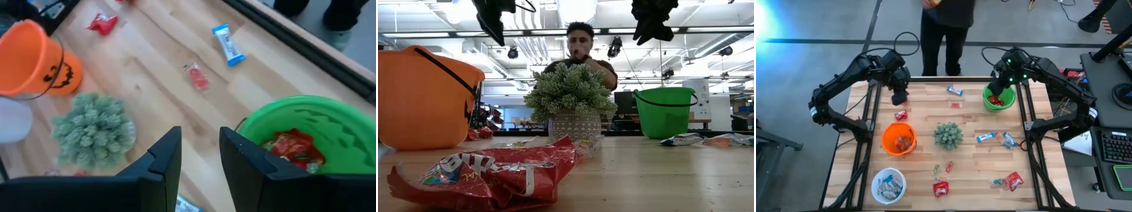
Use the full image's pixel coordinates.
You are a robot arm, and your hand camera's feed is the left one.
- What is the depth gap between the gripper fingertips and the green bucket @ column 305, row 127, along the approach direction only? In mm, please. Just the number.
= 171
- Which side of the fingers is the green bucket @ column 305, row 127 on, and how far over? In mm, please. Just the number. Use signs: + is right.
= 175
